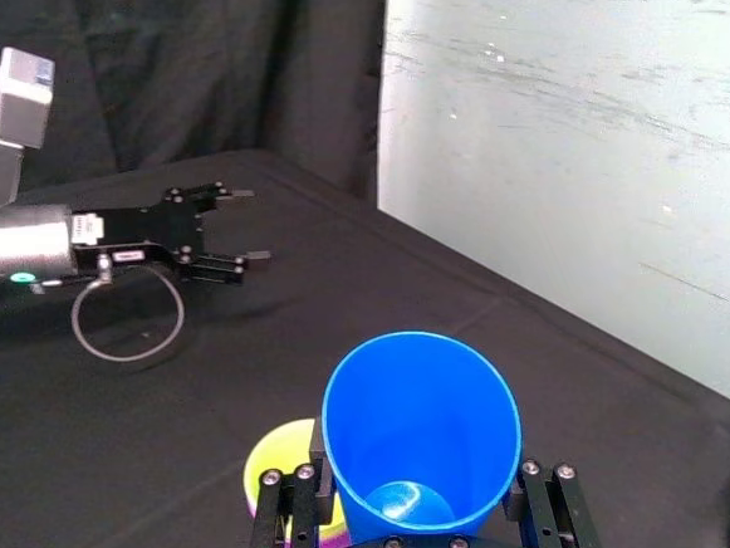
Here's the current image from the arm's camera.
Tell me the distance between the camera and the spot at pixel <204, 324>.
48.4 cm
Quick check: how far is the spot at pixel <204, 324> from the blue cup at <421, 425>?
34.6 cm
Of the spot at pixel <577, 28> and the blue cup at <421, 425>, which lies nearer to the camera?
the blue cup at <421, 425>
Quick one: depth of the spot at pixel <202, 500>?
32.9 cm
